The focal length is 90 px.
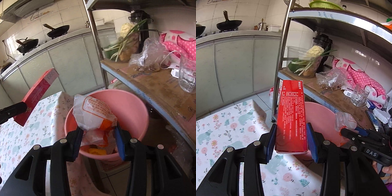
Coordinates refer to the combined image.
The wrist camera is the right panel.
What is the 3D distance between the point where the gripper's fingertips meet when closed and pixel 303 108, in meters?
0.033

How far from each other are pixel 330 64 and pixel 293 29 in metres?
0.587

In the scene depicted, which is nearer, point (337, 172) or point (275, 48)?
point (337, 172)

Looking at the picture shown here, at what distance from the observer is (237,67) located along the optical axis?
2.482 feet

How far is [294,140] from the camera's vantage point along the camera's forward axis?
10.4 cm

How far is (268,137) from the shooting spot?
0.086 m

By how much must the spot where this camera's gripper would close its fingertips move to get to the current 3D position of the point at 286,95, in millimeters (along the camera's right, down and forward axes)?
(-9, -46, 29)

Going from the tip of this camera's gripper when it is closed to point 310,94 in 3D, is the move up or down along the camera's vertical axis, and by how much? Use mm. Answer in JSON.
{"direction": "up", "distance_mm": 58}

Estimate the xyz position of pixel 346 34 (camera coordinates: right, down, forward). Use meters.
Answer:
(0.406, -0.490, 0.503)

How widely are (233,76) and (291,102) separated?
89.9cm

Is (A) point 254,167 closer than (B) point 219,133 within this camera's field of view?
Yes

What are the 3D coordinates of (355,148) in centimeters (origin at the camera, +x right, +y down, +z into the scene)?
(5.6, 4.4, 6.1)

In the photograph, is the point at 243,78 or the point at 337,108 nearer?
the point at 337,108

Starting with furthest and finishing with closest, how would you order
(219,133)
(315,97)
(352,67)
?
(352,67) → (315,97) → (219,133)

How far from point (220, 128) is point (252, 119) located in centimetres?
11.5

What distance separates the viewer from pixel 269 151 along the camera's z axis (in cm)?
7.3

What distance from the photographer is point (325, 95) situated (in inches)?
16.06

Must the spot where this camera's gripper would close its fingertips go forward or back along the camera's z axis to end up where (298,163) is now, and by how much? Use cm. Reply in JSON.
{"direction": "forward", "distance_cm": 5.4}

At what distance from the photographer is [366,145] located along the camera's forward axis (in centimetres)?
10.6

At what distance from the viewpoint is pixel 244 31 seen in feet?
1.914

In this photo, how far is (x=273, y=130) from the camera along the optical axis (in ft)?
0.336

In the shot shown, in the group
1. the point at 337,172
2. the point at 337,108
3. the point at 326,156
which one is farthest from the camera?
the point at 337,108

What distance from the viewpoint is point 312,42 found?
23.71 inches

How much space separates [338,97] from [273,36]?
0.896 metres

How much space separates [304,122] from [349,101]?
1.264 ft

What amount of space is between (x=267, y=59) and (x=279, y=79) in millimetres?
513

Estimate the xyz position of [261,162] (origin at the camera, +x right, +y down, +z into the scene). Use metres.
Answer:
(-0.028, 0.054, 0.062)
